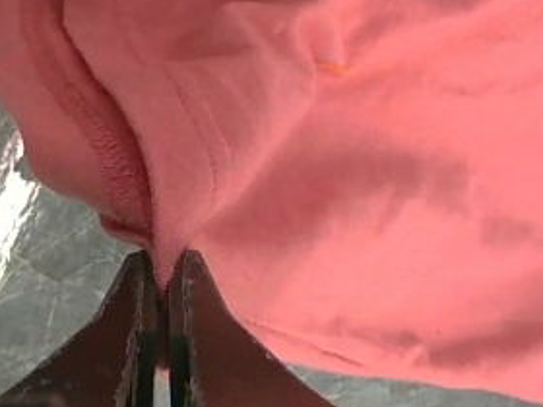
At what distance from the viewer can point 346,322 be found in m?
0.306

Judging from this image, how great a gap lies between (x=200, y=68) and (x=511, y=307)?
200 millimetres

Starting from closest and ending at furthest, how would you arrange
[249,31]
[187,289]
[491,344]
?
[187,289], [249,31], [491,344]

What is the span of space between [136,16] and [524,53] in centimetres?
16.4

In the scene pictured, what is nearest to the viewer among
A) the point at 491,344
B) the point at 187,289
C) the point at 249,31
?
the point at 187,289

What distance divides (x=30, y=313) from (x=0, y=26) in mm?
103

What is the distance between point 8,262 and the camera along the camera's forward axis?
248 millimetres

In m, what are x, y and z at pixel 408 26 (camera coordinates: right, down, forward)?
(0.047, -0.062, 0.273)

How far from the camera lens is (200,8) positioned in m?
0.234

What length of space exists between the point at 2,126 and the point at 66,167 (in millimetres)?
46

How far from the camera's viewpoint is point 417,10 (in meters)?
0.274

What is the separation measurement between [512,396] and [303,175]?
190mm

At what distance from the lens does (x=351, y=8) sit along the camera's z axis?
26.2 cm

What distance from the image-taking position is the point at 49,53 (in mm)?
211

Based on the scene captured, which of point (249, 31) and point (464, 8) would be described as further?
point (464, 8)

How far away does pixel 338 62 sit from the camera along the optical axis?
0.870 ft

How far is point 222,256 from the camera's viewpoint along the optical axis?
25.5 centimetres

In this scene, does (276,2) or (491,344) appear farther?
(491,344)

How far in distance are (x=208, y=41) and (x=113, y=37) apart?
0.031 meters

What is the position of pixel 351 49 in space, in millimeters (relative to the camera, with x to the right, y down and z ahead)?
(27, -53, 267)

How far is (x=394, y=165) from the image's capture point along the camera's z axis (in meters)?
0.294

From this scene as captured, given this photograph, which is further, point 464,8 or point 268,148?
point 464,8

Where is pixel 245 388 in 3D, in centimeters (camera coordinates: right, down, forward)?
(-0.3, 2.0, 8.3)
